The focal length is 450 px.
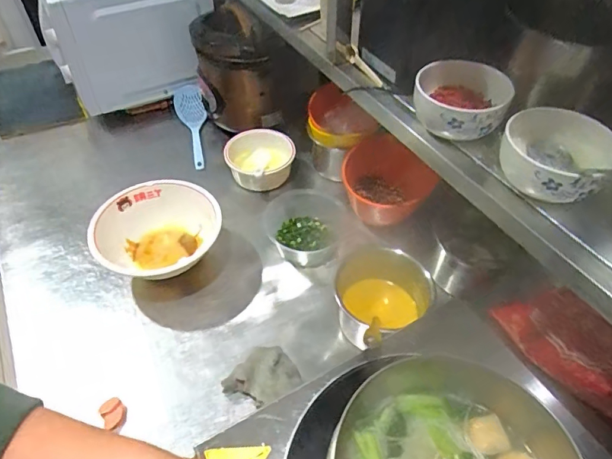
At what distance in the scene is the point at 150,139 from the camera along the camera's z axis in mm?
999

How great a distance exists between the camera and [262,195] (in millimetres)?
879

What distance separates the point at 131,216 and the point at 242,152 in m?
0.26

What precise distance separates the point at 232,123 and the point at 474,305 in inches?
23.61

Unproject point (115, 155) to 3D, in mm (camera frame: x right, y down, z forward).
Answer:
(-408, -159, 973)

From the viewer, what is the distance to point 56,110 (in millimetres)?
1177

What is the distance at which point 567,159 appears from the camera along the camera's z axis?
1.555 ft

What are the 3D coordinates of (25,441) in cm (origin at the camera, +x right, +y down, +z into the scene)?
(-17.6, 13.3, 28.5)

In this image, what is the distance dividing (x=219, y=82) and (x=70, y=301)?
0.49 metres

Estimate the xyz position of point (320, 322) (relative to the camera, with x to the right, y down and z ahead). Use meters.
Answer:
(0.023, 0.147, 0.715)

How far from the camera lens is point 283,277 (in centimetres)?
76.9

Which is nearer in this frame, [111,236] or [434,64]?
[434,64]

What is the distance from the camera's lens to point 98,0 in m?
0.83

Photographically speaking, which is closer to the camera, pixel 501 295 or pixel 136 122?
pixel 501 295

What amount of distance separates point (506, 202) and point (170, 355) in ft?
1.61

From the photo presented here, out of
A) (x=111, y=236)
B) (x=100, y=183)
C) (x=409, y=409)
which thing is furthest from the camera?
(x=100, y=183)

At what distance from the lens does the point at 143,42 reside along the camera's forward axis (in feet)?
3.23

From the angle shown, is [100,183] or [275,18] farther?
[100,183]

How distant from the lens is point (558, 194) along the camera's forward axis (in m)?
0.43

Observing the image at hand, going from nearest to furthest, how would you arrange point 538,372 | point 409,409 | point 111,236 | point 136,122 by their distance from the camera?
point 409,409, point 538,372, point 111,236, point 136,122

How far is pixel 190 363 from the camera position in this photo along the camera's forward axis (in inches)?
25.61

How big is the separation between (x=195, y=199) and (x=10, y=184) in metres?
0.40

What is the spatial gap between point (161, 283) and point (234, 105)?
41.3 cm
